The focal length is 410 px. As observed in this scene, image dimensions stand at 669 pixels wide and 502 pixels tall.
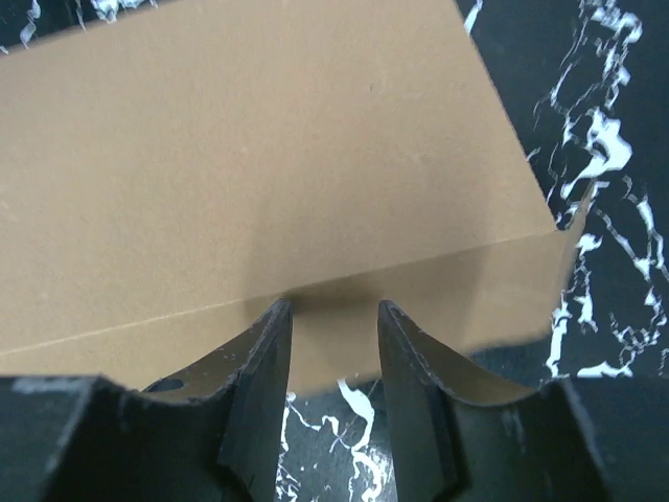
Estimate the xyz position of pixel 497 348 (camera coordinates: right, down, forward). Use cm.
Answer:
(9.5, 5.6, 24.4)

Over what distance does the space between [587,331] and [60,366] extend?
0.893ft

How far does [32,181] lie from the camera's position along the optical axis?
0.601 feet

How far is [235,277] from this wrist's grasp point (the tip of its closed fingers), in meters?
0.04

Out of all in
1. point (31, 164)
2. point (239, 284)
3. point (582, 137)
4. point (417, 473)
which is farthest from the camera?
point (582, 137)

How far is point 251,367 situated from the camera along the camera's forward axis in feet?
0.28

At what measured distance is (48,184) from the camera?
0.595 ft

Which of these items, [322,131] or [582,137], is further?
[582,137]

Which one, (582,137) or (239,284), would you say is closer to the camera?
(239,284)

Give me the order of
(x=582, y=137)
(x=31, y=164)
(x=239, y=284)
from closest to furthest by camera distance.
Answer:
1. (x=239, y=284)
2. (x=31, y=164)
3. (x=582, y=137)

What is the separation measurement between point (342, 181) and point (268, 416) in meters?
0.10

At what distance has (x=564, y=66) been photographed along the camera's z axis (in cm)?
25.5

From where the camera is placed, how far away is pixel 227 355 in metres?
0.09

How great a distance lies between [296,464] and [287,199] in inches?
6.86

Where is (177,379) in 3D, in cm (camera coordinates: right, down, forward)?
(-3.1, 2.4, 7.9)

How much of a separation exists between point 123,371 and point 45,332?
0.03 m

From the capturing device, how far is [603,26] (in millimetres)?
255

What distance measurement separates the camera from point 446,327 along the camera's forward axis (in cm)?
17.8

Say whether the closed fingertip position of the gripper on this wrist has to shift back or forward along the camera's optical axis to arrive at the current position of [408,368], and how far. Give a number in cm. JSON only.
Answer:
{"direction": "back", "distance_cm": 6.2}

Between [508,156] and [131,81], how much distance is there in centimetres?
17.4

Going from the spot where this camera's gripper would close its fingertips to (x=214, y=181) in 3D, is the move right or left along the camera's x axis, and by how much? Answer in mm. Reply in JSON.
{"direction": "left", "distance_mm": 50}

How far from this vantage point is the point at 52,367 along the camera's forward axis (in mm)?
168

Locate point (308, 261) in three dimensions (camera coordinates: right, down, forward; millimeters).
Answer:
(-11, 2, 157)

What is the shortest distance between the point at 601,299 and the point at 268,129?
21.3cm

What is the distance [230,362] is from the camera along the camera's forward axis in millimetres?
88

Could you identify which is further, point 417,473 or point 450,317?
point 450,317

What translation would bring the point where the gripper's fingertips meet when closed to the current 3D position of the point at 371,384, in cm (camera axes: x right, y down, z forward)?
(2.2, 6.0, 10.2)
